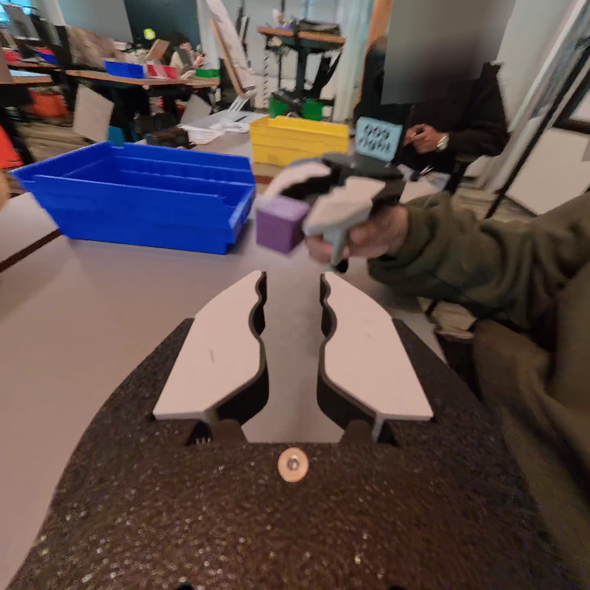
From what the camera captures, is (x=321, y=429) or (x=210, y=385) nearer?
(x=210, y=385)

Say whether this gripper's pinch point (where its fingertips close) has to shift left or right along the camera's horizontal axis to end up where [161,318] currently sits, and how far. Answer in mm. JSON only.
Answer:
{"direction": "left", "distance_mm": 162}

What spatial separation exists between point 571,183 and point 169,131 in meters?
3.44

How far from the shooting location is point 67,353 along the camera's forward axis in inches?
10.04

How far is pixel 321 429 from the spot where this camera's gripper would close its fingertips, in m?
0.15

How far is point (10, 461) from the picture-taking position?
0.19m

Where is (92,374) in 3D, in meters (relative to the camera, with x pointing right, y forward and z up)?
(-0.197, 0.241, -0.078)

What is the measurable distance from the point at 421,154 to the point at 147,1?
6720mm

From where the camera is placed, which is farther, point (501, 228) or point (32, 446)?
point (501, 228)

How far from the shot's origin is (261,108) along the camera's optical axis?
4.95 m

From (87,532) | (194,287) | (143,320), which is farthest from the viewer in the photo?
(194,287)

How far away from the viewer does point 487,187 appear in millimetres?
3305

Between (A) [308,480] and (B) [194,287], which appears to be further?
(B) [194,287]

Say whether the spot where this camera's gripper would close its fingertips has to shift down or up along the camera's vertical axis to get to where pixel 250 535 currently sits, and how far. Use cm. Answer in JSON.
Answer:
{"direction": "down", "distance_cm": 5.0}

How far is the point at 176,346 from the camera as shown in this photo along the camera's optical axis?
3.18 inches

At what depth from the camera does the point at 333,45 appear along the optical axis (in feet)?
7.19

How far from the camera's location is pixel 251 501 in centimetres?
4.4

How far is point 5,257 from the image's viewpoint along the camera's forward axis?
14.06 inches

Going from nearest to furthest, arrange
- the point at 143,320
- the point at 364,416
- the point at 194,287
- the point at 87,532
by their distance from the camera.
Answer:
the point at 87,532, the point at 364,416, the point at 143,320, the point at 194,287

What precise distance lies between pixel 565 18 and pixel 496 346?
427.7 cm

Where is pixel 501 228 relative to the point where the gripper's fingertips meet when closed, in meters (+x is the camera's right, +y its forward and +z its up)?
(0.257, 0.165, 0.073)

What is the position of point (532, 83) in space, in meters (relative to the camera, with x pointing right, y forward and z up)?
(2.677, 2.795, 2.389)

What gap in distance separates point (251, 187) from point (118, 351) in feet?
1.23

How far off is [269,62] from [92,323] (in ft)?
18.92

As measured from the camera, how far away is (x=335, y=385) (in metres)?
0.07

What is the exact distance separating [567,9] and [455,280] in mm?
4328

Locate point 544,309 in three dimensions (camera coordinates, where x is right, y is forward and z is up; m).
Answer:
(0.308, 0.305, -0.018)
